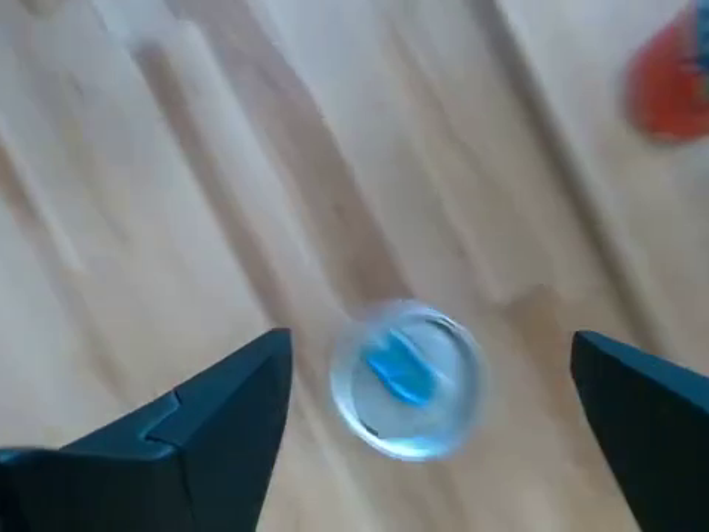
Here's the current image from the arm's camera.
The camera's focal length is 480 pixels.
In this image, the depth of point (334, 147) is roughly 304 mm.
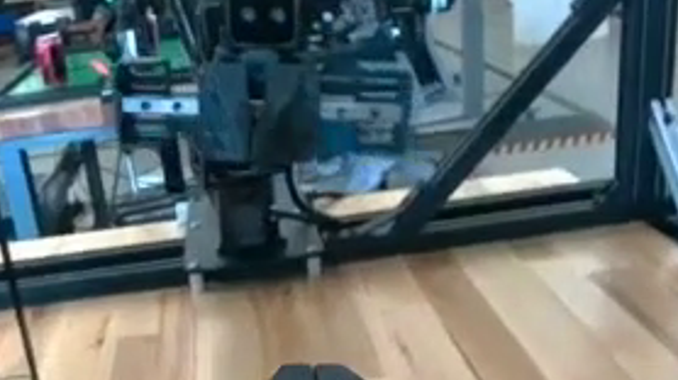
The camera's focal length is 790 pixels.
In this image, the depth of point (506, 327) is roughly 599 mm.
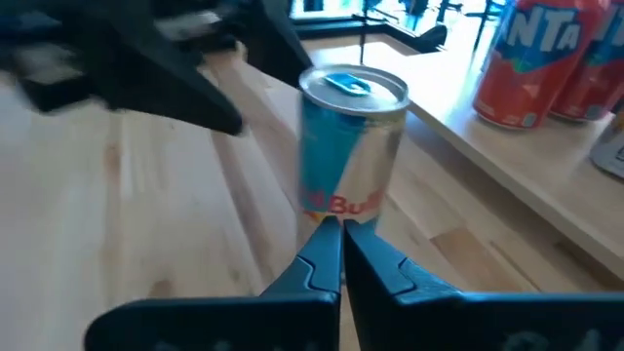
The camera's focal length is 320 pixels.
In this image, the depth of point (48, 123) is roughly 350 mm.
